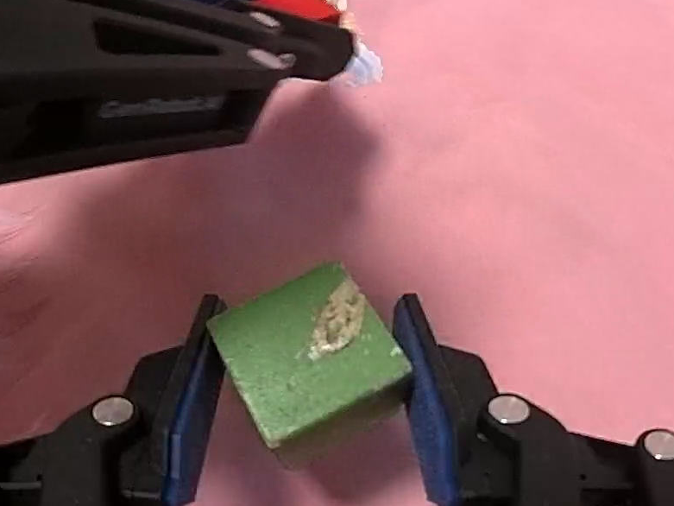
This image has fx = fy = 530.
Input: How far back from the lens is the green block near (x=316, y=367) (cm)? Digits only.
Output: 9.4
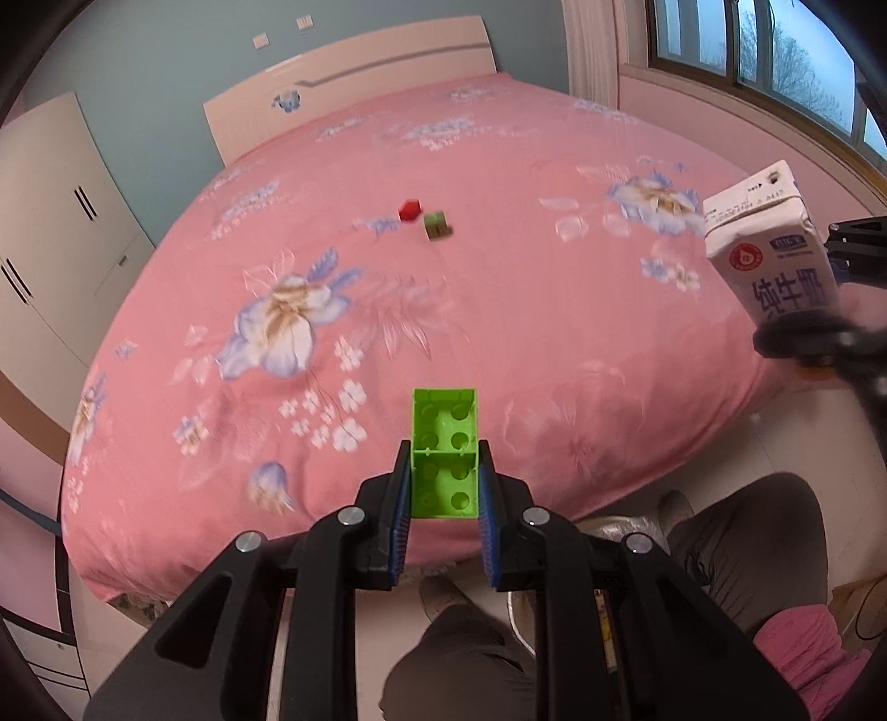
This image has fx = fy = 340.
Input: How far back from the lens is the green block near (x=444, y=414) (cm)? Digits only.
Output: 11.5
